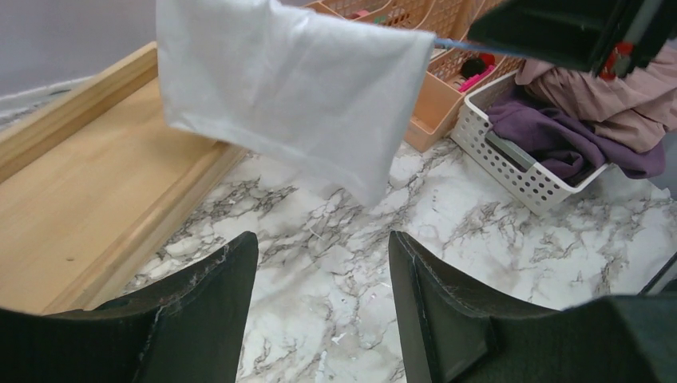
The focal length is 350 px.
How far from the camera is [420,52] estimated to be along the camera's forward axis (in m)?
0.26

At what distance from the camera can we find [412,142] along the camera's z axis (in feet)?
1.87

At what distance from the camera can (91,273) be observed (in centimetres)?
34.0

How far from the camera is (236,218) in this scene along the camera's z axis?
1.489 feet

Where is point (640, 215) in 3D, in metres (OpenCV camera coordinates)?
(0.489, 0.032, 0.559)

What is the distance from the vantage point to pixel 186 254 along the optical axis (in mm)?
417

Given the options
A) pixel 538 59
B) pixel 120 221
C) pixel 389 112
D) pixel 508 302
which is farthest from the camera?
pixel 120 221

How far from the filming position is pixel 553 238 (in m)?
0.51

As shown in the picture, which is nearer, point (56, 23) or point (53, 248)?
point (53, 248)

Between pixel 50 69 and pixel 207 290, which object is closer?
pixel 207 290

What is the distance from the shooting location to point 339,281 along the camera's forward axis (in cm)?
42.4

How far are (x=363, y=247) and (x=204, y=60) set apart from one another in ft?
0.94

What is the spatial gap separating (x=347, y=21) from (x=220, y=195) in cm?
29.1

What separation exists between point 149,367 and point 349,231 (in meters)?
0.41

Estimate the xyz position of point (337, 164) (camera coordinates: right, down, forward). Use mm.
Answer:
(-4, -30, 343)

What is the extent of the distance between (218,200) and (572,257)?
0.51m

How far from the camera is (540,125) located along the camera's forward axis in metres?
0.47

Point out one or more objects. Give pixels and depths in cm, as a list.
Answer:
- skirt (287,88): 32.2 cm
